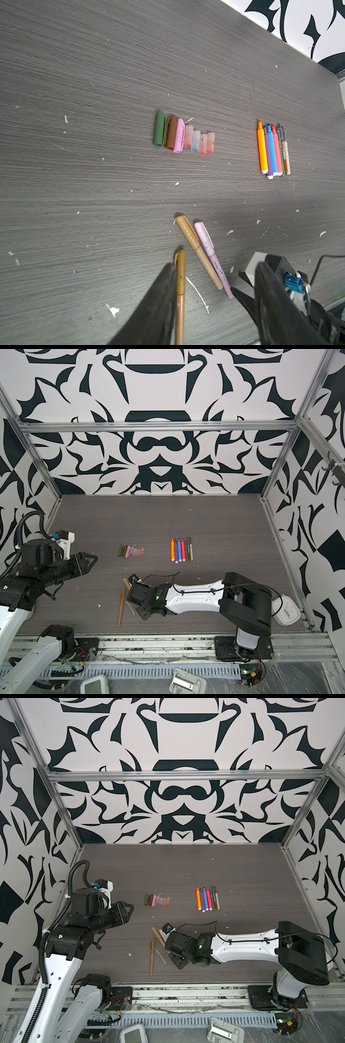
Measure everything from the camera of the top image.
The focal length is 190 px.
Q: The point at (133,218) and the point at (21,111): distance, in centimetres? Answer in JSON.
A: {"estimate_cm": 18.9}
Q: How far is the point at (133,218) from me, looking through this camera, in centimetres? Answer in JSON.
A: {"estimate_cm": 30.7}
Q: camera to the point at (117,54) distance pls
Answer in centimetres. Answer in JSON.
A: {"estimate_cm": 34.4}
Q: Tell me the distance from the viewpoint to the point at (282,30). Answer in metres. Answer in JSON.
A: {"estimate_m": 0.549}
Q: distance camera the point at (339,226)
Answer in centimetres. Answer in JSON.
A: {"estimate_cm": 48.3}
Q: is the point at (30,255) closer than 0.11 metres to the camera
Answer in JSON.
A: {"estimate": false}
